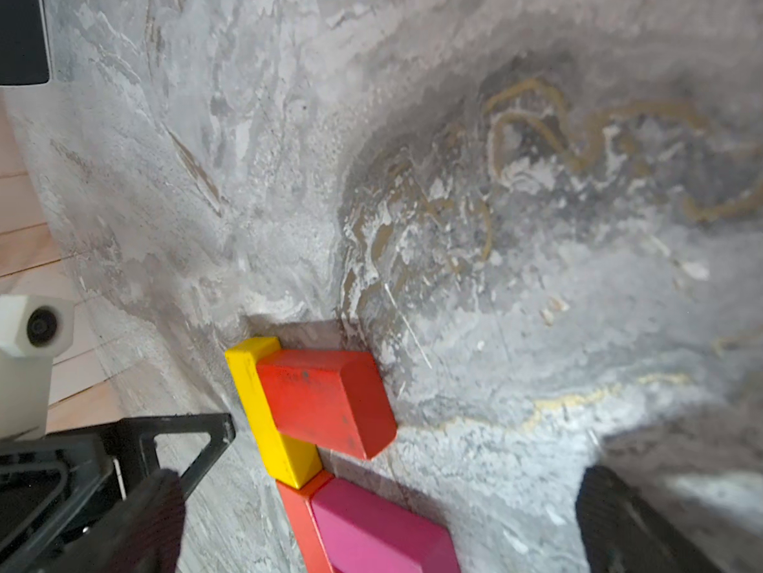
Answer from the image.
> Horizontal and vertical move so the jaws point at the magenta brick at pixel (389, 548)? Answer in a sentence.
Depth aside, aligning with the magenta brick at pixel (389, 548) needs a move of 1 millimeter right and 58 millimeters down.
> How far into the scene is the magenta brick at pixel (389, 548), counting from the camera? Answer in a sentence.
From the lens, the magenta brick at pixel (389, 548) is about 143 millimeters away.
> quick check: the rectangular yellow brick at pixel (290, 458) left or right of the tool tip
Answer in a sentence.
The lateral correction needed for the rectangular yellow brick at pixel (290, 458) is to the left.
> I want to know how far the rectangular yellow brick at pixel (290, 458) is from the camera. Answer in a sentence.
In camera coordinates, the rectangular yellow brick at pixel (290, 458) has a depth of 182 millimeters.
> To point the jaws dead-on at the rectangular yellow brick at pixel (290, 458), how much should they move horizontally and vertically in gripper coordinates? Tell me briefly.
Move the gripper 41 millimeters left and 67 millimeters down.
